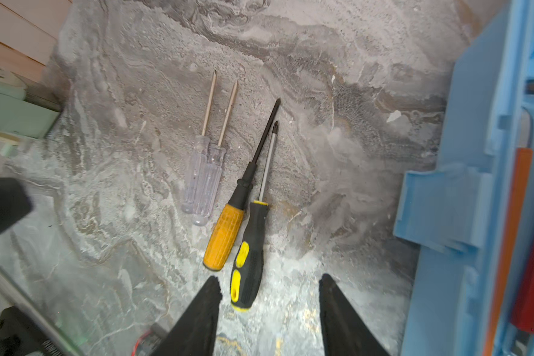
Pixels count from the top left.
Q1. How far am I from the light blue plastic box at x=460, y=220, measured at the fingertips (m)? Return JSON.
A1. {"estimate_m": 0.100}

